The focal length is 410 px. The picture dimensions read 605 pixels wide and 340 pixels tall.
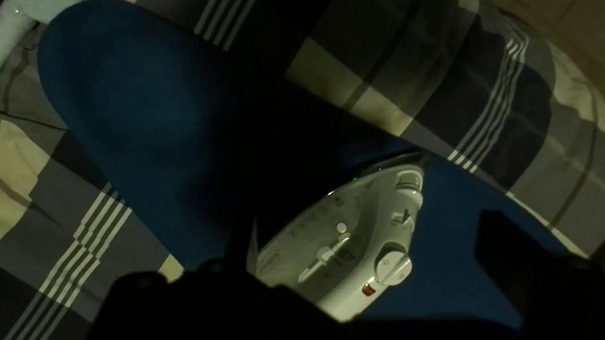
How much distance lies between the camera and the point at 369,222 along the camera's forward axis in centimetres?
35.9

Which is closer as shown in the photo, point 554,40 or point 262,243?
point 262,243

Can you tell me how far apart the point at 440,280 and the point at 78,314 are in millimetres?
416

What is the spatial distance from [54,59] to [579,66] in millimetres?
1464

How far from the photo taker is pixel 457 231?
46.2cm

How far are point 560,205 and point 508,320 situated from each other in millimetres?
153

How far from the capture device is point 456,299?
48.9cm

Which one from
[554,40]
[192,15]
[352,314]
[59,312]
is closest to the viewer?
[352,314]

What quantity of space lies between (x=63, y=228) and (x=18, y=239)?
50mm

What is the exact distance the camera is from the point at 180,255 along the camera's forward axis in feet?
1.475

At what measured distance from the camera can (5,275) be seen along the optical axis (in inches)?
17.47

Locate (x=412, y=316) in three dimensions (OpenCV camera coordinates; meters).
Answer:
(0.129, 0.172, 0.487)

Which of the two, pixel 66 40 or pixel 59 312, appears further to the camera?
pixel 59 312

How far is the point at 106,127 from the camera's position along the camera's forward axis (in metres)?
0.406

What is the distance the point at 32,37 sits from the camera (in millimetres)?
409

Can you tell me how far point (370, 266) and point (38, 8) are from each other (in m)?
0.397

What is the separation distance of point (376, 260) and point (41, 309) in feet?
1.261

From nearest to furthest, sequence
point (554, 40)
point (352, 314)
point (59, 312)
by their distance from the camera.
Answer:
1. point (352, 314)
2. point (59, 312)
3. point (554, 40)

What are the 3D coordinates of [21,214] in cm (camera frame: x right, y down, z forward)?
(-30.0, 4.8, 43.3)

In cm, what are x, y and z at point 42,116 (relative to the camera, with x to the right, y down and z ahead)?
(-26.1, -5.4, 40.7)

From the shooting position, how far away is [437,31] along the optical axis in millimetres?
457

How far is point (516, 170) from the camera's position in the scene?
48.8cm
